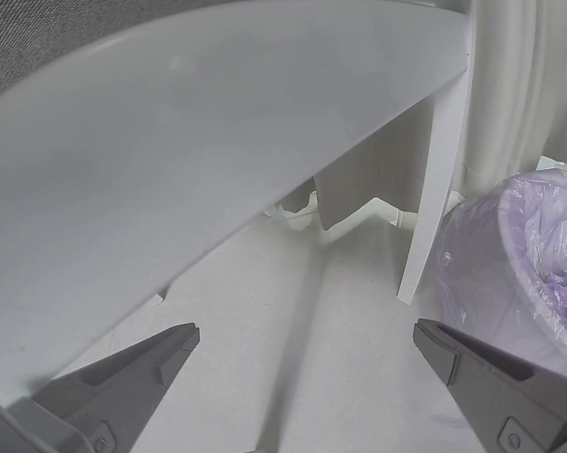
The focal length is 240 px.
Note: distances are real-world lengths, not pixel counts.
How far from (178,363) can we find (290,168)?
0.283 feet

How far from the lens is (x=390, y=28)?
54 mm

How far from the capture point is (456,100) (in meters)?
0.114

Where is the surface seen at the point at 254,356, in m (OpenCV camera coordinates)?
(-0.049, 0.213, 0.358)

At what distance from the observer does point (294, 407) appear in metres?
0.292

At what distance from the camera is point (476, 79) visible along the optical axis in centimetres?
28.9

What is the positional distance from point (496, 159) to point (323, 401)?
54.3 centimetres

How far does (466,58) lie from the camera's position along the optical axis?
0.308 ft

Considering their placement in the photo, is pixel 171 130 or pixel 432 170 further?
pixel 432 170

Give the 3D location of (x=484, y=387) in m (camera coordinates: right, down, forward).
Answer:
(0.054, 0.046, 0.044)

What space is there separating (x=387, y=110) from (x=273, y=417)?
1.265 feet

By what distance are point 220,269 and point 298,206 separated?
227 millimetres

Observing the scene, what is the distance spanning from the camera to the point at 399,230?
481mm

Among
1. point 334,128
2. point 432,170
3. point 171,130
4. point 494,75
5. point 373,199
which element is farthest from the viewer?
point 373,199

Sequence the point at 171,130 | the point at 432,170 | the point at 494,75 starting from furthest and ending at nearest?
the point at 494,75, the point at 432,170, the point at 171,130

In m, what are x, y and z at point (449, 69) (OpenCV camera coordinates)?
(0.084, -0.080, 0.088)

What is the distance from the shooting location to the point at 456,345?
0.061 metres

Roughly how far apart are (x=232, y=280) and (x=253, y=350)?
6.17 inches

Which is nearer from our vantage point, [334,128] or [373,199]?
[334,128]

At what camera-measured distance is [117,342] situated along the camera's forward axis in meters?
0.417

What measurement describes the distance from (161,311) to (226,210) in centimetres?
50.6

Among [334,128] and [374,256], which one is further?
[374,256]

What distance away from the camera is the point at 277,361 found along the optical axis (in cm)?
34.6
